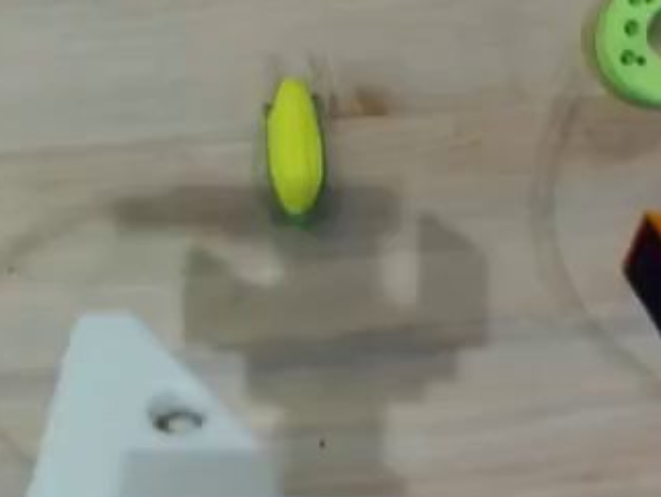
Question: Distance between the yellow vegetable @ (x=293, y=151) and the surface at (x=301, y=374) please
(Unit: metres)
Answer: ~0.142 m

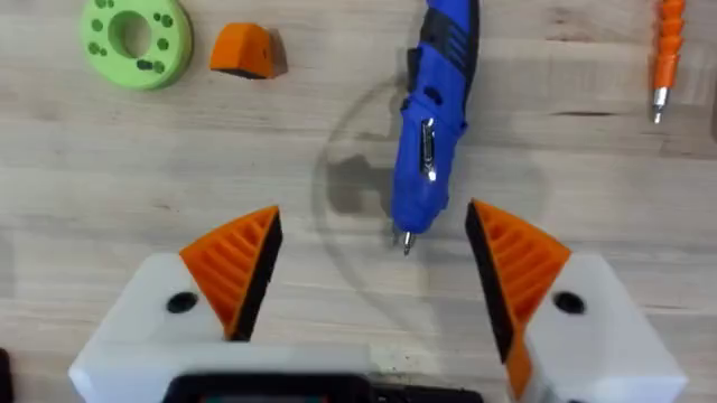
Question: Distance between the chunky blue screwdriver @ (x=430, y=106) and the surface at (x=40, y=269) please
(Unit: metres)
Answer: ~0.415 m

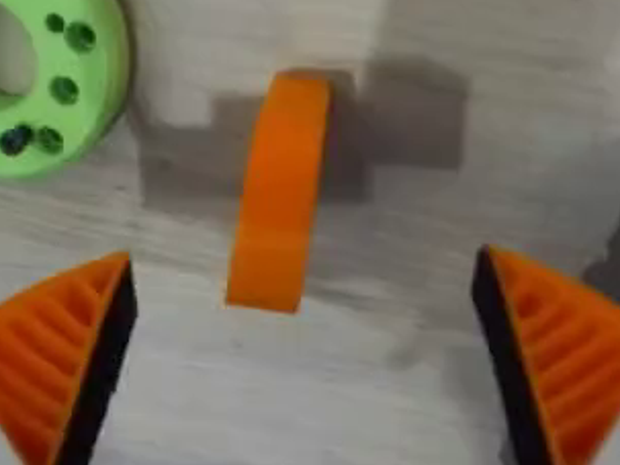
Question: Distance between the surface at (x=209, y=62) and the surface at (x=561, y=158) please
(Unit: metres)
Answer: ~0.126 m

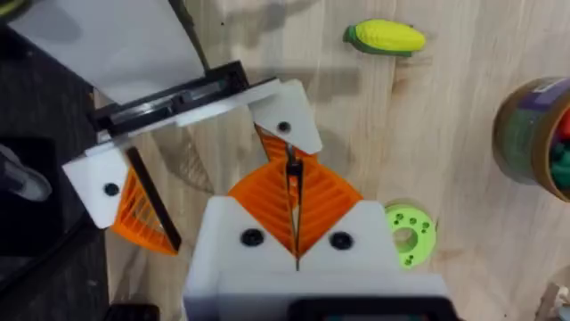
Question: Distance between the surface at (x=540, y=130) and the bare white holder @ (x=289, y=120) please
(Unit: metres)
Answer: ~0.280 m

